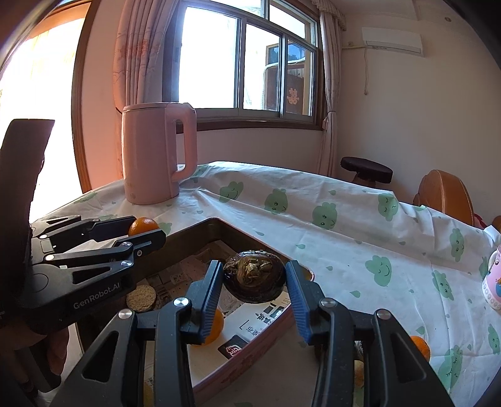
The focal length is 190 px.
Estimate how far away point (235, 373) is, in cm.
10.2
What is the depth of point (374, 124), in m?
1.765
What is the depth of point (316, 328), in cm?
6.3
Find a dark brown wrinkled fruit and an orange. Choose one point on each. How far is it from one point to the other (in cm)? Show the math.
Dark brown wrinkled fruit: at (253, 276), depth ≈ 10.8 cm
Orange: at (141, 225), depth ≈ 15.7 cm
Gap in the image plane ≈ 10.7 cm
Depth gap = 15.7 − 10.8 = 4.9 cm
Distance = √(gap in the image plane² + depth gap²) = √(10.7² + 4.9²) = 11.8 cm
